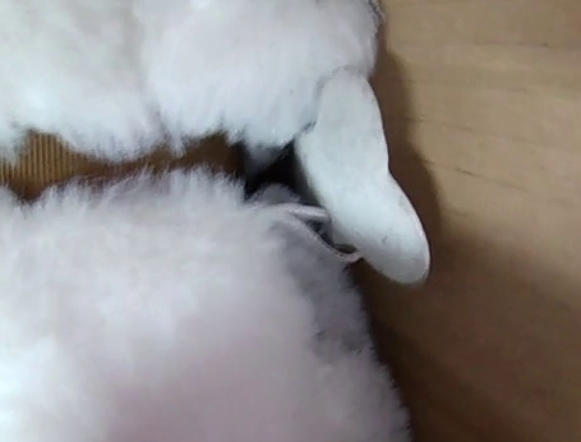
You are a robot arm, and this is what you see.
Prompt: distance camera the white plush toy at pixel (116, 401)
(A) 7.8 centimetres
(B) 4.9 centimetres
(C) 12.4 centimetres
(D) 19.9 centimetres
Response: (A) 7.8 centimetres

Prompt: What depth does the camera see the spot at pixel (446, 115) at?
(A) 5.4 centimetres
(B) 7.8 centimetres
(C) 11.3 centimetres
Response: (B) 7.8 centimetres

Prompt: Camera distance of the spot at pixel (164, 436)?
(A) 7.8 centimetres
(B) 14.2 centimetres
Response: (A) 7.8 centimetres

